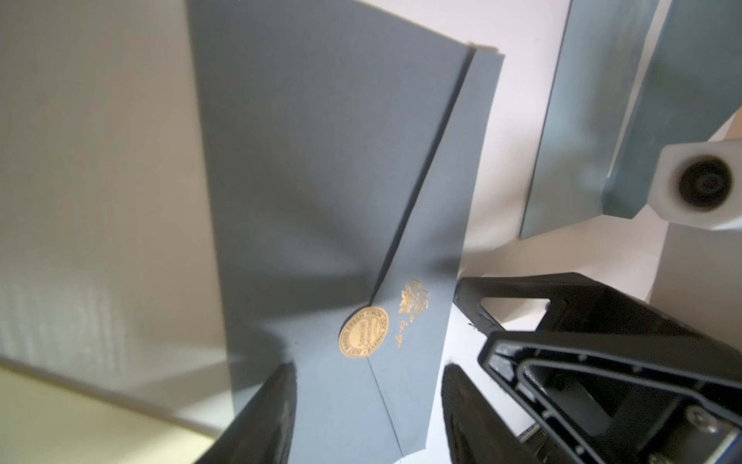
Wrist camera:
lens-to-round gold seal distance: 12 centimetres.
